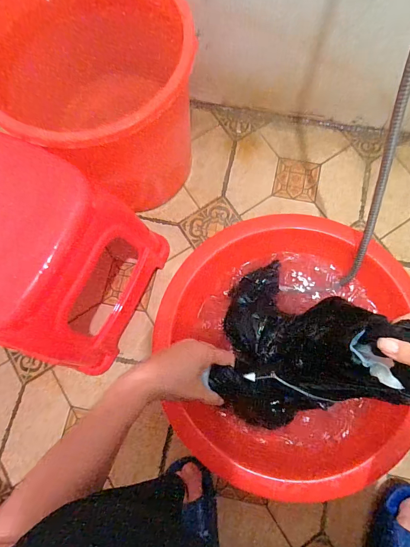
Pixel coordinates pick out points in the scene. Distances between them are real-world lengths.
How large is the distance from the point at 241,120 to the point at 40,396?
2.344 ft

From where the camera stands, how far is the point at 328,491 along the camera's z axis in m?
0.431

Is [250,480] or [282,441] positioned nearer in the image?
[250,480]

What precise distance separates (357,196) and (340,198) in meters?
0.034

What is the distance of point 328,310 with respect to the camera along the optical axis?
479 mm

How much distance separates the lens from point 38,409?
2.089 ft

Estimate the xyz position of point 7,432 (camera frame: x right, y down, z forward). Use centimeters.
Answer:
(-36.5, 29.9, 62.8)

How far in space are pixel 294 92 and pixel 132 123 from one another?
41.5 cm

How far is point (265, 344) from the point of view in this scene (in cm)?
54.6

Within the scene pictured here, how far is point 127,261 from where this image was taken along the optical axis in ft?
2.303

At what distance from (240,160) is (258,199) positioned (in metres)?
0.103

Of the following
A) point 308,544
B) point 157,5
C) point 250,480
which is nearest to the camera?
point 250,480

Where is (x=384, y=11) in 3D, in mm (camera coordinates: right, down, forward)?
(281, -405, 520)

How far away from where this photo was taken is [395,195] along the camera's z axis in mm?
692

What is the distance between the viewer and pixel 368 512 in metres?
0.521

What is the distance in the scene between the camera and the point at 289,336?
1.716 ft

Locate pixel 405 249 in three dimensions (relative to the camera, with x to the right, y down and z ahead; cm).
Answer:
(41.5, -4.8, 65.0)

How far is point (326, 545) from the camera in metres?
0.519

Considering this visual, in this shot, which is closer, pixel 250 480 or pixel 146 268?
pixel 250 480

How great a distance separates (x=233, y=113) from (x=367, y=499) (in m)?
0.827

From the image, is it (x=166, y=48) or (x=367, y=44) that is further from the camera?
(x=166, y=48)

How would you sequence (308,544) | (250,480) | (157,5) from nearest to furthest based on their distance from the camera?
1. (250,480)
2. (308,544)
3. (157,5)

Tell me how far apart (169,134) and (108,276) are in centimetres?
30.6
